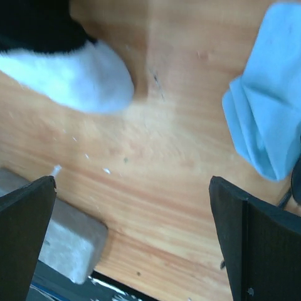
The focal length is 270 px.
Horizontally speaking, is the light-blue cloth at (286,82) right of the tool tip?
yes
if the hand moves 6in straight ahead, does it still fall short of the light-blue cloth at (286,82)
no
